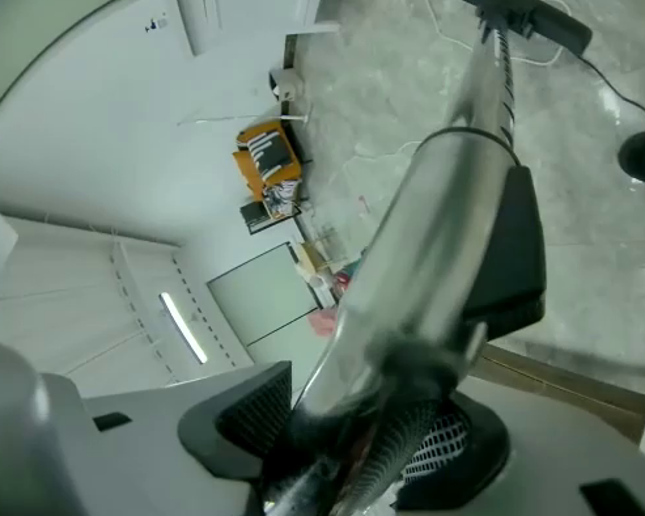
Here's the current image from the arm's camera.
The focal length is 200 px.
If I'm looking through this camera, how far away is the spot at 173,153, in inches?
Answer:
66.0 in
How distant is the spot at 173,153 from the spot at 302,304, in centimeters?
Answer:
386.0 cm
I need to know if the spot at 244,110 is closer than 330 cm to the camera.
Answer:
Yes
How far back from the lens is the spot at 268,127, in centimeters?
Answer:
189.5 cm
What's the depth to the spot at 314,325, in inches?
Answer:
177.5 in
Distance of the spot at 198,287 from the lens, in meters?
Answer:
4.124 m
